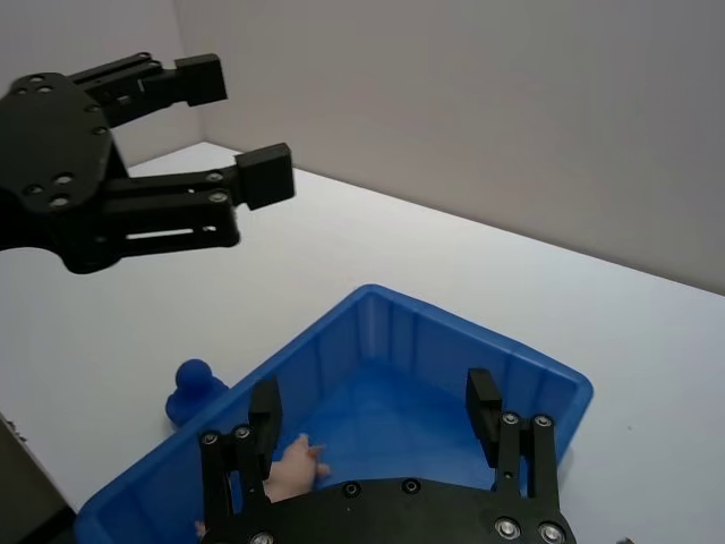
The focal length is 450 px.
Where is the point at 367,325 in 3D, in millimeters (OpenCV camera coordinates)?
(6, 44, 369)

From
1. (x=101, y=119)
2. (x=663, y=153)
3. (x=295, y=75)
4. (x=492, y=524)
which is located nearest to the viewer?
(x=492, y=524)

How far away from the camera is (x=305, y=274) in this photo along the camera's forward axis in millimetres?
502

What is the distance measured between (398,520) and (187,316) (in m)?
0.400

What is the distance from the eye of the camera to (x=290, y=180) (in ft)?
0.507

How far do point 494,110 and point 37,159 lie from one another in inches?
18.53

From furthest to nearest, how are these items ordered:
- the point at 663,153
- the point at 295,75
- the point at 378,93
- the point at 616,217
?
the point at 295,75 → the point at 378,93 → the point at 616,217 → the point at 663,153

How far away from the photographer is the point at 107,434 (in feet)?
1.148

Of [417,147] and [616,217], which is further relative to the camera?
[417,147]

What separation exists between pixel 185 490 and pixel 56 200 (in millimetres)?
203

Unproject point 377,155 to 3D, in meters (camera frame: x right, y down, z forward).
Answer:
(0.024, -0.167, 0.637)

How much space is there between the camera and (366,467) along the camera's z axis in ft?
1.007

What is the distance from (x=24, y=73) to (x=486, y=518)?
0.809 metres

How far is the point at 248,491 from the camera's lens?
0.126m

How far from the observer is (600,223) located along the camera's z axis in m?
0.492

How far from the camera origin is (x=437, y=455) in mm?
313

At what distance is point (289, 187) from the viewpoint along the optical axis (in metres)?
0.156

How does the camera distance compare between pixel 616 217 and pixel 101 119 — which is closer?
pixel 101 119

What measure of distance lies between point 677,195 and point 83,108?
1.625ft

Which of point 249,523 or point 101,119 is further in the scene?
point 101,119

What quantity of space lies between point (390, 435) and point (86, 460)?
229mm

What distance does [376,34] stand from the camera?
1.799 feet

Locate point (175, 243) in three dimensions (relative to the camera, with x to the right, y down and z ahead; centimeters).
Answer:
(-6.0, -0.9, 14.3)
